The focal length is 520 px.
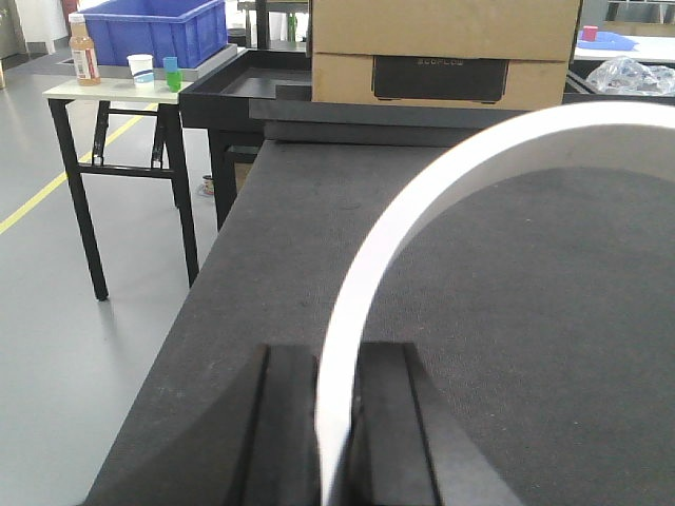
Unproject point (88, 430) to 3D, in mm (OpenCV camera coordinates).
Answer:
(-685, 581, 1514)

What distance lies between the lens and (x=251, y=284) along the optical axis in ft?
2.06

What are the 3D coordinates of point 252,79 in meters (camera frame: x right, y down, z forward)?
(-0.276, -0.570, 1.978)

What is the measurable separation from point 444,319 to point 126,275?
1.91 m

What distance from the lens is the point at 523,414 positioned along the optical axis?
1.468ft

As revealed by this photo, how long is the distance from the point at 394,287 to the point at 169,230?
6.946 ft

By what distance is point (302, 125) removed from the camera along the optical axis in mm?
1050

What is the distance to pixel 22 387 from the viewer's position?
1.67 meters

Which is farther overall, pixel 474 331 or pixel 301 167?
pixel 301 167

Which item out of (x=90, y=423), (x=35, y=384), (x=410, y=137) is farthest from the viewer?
(x=35, y=384)

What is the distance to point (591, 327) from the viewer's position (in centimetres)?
55.3

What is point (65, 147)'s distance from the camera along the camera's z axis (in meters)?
1.73

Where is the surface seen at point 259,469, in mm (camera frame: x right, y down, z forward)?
(-9, 33, 71)

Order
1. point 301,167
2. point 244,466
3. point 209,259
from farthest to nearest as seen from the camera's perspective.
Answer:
1. point 301,167
2. point 209,259
3. point 244,466

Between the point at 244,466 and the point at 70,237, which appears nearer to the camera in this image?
the point at 244,466

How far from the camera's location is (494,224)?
76.1 cm

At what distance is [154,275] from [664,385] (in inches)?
79.24

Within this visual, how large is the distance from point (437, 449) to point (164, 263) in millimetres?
2344

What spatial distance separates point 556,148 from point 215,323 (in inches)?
19.26

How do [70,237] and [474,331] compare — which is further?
[70,237]

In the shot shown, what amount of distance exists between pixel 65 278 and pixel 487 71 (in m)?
1.91

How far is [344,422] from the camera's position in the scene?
8.7cm

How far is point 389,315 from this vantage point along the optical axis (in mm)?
569
